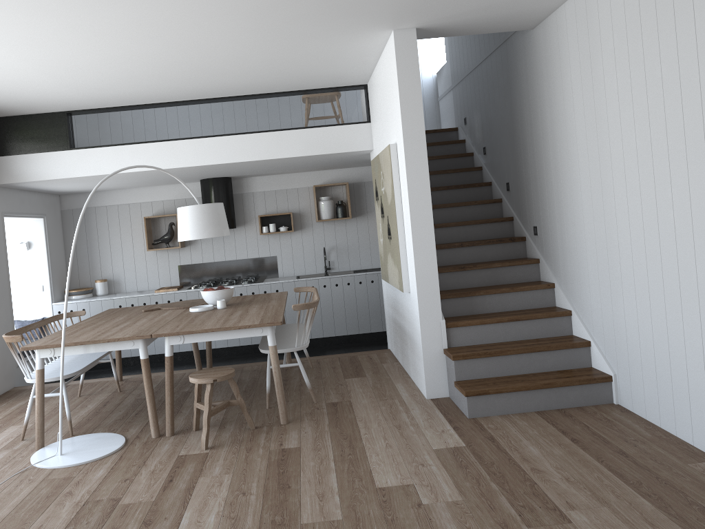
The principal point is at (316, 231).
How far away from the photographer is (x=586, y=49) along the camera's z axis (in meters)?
4.15

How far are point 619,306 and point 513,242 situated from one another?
5.19 feet

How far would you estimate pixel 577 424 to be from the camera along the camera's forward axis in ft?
12.6

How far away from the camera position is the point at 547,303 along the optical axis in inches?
197

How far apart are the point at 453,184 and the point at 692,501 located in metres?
4.24

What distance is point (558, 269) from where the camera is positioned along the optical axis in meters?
4.95

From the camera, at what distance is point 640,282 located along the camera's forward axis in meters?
3.75

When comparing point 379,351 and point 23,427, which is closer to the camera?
point 23,427

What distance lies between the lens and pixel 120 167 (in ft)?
20.8

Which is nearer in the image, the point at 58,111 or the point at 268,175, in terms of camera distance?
the point at 58,111

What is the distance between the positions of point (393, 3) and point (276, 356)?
259 centimetres

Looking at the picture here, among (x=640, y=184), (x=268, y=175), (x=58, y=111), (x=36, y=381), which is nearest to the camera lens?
(x=640, y=184)

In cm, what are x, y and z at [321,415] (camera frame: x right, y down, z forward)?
(4, 137, 454)

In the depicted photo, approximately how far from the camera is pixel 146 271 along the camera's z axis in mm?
8260

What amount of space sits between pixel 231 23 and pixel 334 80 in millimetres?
2091

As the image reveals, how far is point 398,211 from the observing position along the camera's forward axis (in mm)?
4973

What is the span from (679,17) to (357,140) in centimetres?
359

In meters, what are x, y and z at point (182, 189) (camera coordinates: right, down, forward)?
(-1.83, -0.58, 8.27)

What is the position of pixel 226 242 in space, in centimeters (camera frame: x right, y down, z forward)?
(-124, 14, 828)

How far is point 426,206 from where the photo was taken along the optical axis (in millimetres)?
4672

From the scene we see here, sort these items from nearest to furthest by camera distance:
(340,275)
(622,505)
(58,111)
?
(622,505) → (58,111) → (340,275)

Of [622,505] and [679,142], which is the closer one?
[622,505]

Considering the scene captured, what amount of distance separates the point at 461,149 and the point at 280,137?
223 cm
